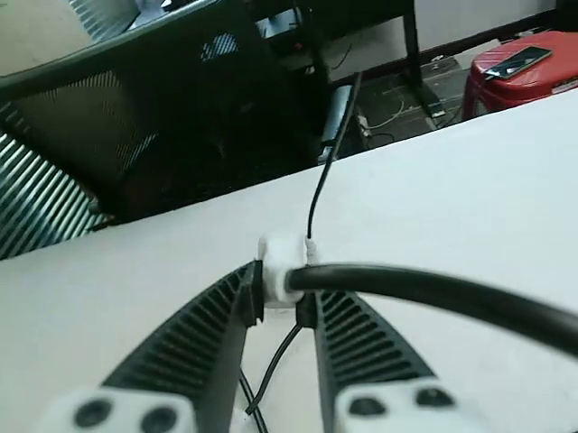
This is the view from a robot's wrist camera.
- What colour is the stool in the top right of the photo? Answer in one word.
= Red
- Give me the depth of the surface at [92, 82]. (Unit: cm)
= 62.6
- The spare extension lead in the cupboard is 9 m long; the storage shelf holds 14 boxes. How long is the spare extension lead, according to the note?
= 9 m
- Which is the more faraway one, the surface at [155, 282] or the point at [282, 261]?
= surface at [155, 282]
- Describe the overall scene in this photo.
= A gripper with dark ribbed fingers reaches over a plain white surface, with a small white object between its fingertips. Thin dark cables run across the surface, and a thicker dark cable comes in from the right. Beyond the edge are dark furniture and a red stool with a phone on it.
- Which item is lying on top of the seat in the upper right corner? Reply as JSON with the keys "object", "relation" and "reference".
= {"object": "phone", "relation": "on", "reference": "stool"}
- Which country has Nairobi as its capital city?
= Kenya
- Estimate the distance from the camera to the surface at [397, 99]. (Unit: cm)
= 198.9
